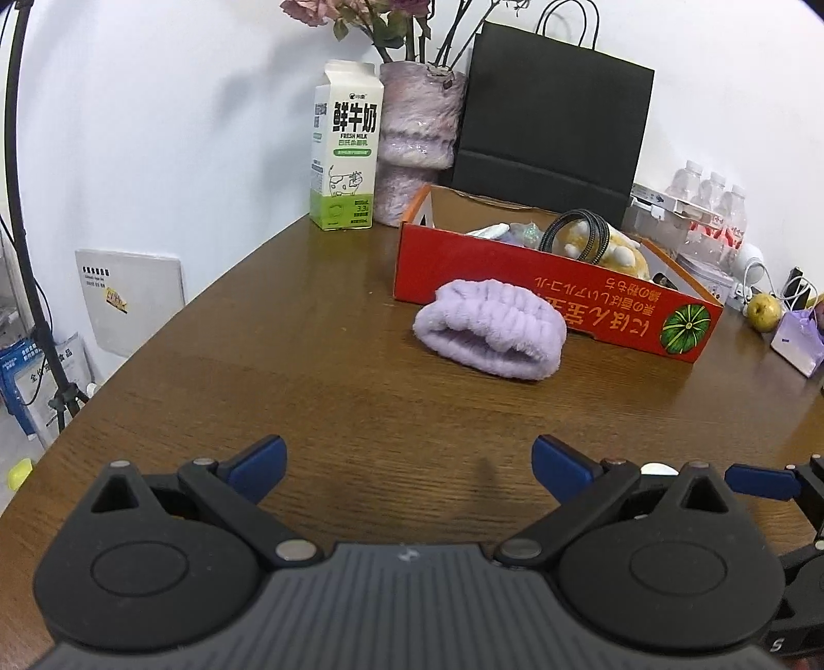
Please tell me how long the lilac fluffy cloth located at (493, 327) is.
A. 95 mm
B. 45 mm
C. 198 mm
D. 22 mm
A. 95 mm
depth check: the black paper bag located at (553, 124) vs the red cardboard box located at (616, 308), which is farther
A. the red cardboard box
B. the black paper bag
B. the black paper bag
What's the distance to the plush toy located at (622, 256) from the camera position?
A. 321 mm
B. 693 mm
A. 321 mm
